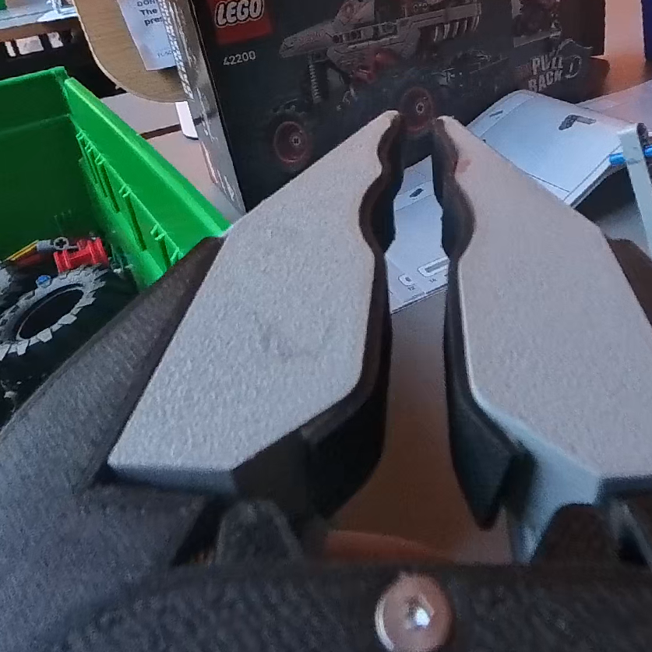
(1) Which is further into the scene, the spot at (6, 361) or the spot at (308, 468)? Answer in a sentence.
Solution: The more distant is the spot at (6, 361).
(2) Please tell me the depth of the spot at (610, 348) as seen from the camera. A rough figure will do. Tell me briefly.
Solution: Estimated at 0.08 metres.
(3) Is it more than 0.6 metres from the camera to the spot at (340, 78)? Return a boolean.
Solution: False
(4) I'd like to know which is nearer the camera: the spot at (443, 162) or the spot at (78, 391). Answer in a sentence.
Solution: That would be the spot at (78, 391).
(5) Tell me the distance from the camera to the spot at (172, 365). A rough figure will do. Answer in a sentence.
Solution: The camera is 0.08 metres from the spot at (172, 365).
